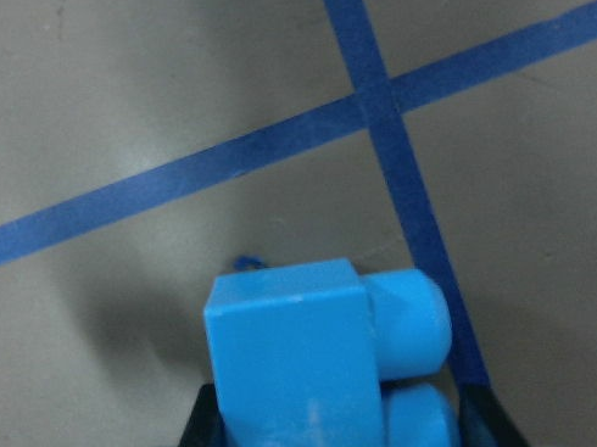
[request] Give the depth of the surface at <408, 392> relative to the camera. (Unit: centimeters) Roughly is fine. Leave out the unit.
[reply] 15
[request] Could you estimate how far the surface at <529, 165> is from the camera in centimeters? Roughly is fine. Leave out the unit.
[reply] 16
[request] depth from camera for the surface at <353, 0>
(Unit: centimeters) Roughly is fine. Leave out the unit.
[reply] 15
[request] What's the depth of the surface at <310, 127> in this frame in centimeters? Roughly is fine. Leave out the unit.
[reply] 15
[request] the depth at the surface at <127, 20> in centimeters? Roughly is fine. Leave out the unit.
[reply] 15
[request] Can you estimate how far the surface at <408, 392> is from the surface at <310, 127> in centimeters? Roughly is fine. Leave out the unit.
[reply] 7
